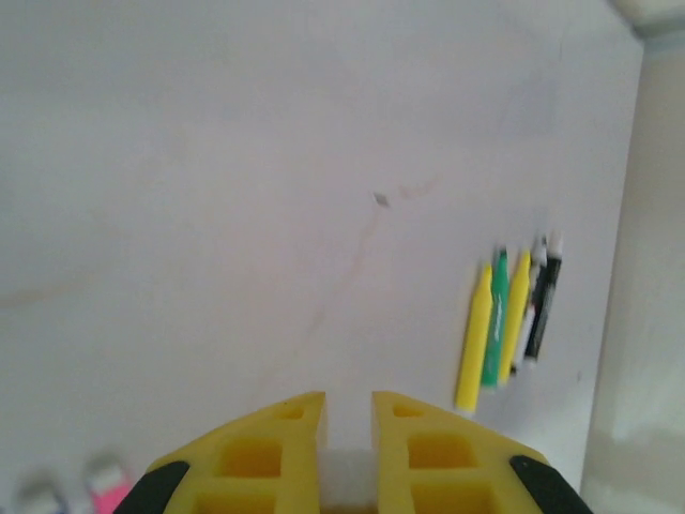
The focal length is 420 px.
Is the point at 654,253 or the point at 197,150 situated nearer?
the point at 197,150

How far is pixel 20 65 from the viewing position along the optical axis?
0.139 m

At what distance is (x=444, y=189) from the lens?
30.0cm

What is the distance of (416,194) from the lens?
0.280 meters

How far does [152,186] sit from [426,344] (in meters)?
0.217

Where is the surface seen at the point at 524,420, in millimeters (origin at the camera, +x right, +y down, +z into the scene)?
(194, 174, 445)

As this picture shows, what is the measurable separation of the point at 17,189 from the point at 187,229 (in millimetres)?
61

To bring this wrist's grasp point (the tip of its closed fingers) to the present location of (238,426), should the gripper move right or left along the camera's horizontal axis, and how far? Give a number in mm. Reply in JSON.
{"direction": "left", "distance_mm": 20}

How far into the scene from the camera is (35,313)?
0.491ft

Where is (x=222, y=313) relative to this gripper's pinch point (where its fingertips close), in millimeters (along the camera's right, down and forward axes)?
(-59, -8, 105)

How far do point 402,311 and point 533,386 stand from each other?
252 mm

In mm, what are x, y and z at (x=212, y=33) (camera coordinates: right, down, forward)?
(-56, -95, 179)

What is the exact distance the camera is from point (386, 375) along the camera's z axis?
28.3 centimetres

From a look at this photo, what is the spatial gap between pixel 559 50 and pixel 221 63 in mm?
346

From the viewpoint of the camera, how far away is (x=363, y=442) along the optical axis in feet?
0.906

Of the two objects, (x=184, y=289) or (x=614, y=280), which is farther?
(x=614, y=280)

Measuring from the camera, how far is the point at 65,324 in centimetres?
15.6

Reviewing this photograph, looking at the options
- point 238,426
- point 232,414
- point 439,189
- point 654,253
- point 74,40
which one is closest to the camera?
point 238,426

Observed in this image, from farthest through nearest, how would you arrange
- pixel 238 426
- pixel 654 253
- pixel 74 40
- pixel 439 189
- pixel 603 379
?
1. pixel 603 379
2. pixel 654 253
3. pixel 439 189
4. pixel 74 40
5. pixel 238 426

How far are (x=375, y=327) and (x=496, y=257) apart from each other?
148 mm

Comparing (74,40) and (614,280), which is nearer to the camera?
(74,40)

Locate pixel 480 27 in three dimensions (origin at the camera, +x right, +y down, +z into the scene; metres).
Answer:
(0.100, -0.167, 0.304)

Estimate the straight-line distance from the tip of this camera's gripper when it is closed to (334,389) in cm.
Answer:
16.6

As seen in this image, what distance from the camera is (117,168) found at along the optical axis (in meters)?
0.161

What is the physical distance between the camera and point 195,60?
17.5cm

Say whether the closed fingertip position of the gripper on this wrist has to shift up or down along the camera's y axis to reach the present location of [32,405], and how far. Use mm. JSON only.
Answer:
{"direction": "down", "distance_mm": 20}

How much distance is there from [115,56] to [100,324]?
103 millimetres
